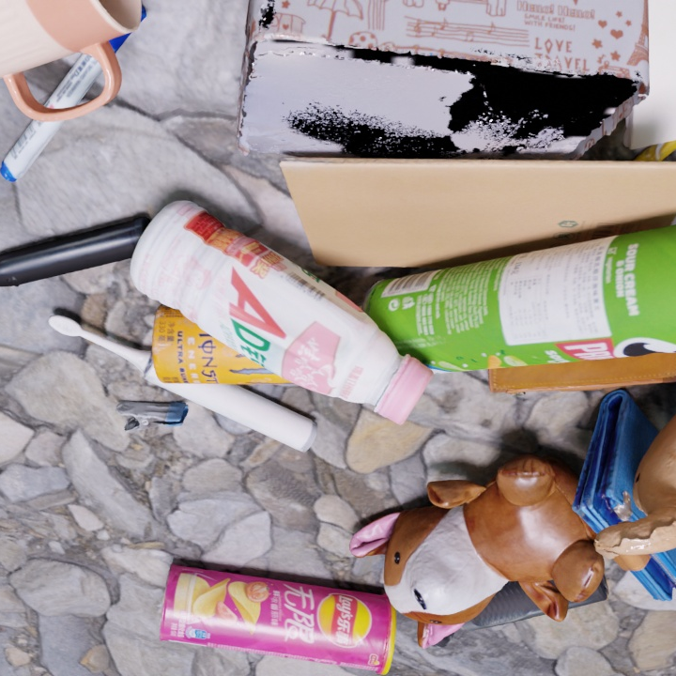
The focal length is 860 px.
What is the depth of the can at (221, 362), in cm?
60.4
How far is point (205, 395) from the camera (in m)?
0.64
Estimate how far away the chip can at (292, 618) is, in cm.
79.4
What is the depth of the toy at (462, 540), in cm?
68.4
